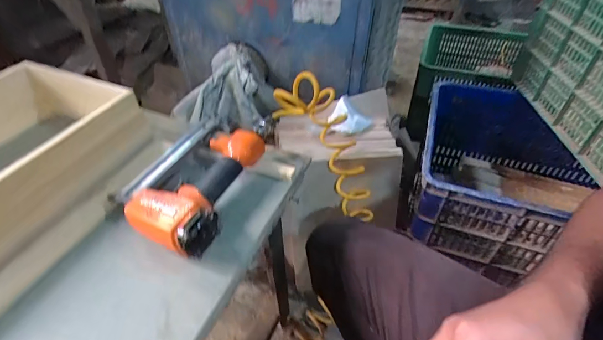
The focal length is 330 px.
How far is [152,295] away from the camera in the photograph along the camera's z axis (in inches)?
14.95

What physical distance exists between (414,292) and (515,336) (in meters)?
0.22

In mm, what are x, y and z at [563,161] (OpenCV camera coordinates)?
(745, -23, 941)

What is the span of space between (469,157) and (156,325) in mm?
954

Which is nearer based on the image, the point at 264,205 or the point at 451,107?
the point at 264,205

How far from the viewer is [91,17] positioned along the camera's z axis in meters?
1.01

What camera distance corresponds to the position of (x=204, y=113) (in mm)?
775

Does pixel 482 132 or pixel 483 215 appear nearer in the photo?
pixel 483 215

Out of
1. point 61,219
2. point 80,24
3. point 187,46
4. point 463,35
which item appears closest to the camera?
point 61,219

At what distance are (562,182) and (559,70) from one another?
370mm

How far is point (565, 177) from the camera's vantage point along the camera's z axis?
94.4 cm

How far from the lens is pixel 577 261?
264 mm

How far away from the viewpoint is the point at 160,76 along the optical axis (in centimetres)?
120.9

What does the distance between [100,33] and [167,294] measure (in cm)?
104.5

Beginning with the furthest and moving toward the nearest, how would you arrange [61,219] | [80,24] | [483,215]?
[80,24] > [483,215] > [61,219]

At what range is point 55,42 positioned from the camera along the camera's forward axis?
3.875 ft

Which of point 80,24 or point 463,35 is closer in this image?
point 80,24

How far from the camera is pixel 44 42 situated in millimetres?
1174

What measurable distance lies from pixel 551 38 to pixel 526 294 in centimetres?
73.0

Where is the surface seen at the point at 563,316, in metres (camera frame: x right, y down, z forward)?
(0.181, 0.101, 0.229)

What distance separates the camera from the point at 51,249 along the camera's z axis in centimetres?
42.5

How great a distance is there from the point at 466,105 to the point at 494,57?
0.57 metres

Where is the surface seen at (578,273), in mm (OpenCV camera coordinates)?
(212, 79, 254)
